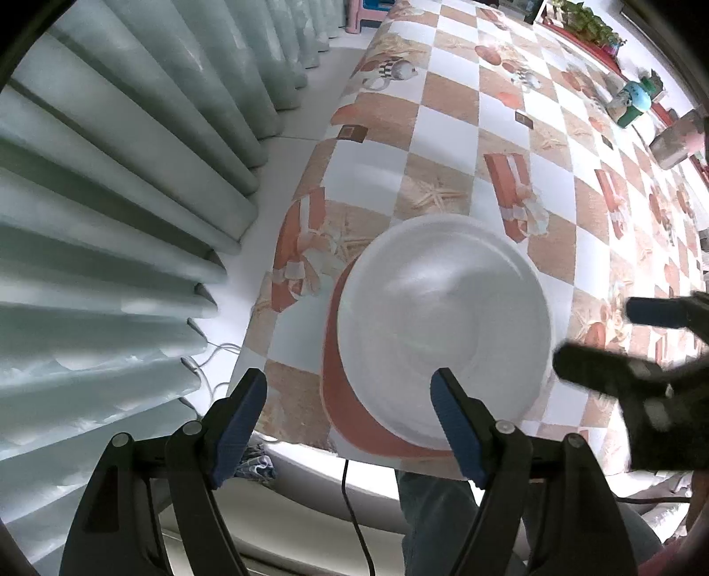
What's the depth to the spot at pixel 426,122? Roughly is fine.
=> 8 in
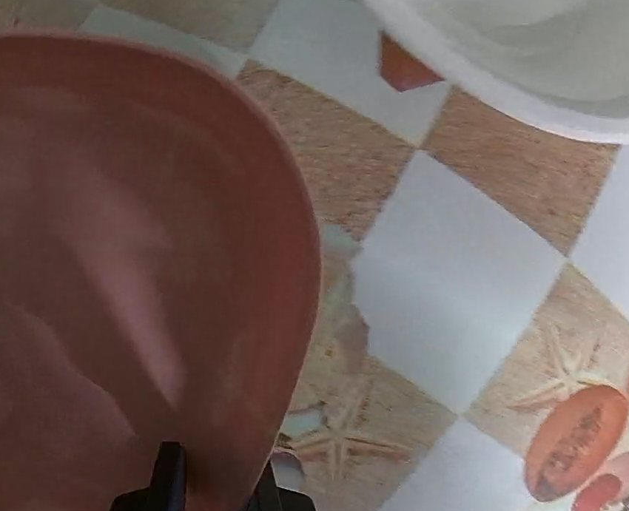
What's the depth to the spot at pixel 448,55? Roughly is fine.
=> 7 in
